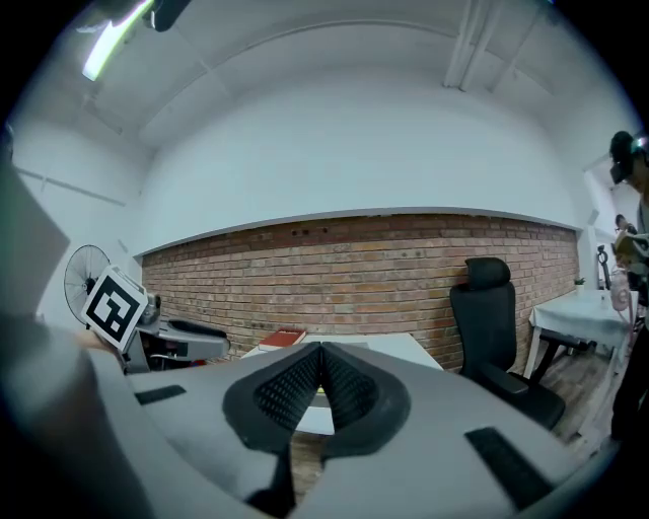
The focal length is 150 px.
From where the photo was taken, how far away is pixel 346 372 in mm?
74

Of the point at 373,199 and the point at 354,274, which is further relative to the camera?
the point at 354,274

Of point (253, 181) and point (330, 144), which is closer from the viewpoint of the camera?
point (330, 144)

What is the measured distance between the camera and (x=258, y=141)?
85.7cm

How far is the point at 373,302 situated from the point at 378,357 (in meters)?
0.766

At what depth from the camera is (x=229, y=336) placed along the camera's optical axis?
36.48 inches

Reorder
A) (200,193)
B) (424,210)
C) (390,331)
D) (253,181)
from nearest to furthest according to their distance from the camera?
(424,210) → (390,331) → (253,181) → (200,193)

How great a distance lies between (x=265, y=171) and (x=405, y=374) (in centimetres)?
105.5

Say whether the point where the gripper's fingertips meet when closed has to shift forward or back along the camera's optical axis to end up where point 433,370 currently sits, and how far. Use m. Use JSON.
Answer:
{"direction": "back", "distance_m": 0.049}

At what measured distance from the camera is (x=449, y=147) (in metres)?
0.653

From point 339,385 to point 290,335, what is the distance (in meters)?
0.773

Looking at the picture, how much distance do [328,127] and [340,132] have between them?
0.314ft

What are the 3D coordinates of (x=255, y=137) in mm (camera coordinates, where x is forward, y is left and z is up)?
(866, 503, 898)

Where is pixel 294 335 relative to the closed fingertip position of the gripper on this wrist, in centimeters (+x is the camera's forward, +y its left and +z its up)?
(65.0, 15.4, -33.0)

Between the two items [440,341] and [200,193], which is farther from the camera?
[200,193]

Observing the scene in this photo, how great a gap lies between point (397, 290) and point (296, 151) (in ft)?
3.257

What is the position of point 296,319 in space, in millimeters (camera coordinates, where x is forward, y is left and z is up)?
(856, 166, -336)

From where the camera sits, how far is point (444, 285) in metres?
0.729

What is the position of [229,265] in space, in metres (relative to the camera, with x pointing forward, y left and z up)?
(0.968, 0.664, -0.020)

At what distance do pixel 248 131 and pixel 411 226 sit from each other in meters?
1.330

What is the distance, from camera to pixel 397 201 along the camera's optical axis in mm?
690

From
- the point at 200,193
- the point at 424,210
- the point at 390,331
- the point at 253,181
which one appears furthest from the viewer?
the point at 200,193

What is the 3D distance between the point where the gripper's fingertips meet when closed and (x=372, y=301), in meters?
0.753

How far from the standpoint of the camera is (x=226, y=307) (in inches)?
37.27

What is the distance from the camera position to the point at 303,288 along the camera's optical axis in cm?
86.5

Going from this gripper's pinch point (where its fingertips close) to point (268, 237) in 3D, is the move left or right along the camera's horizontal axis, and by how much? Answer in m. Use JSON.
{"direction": "left", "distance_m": 0.353}

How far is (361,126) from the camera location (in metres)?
0.751
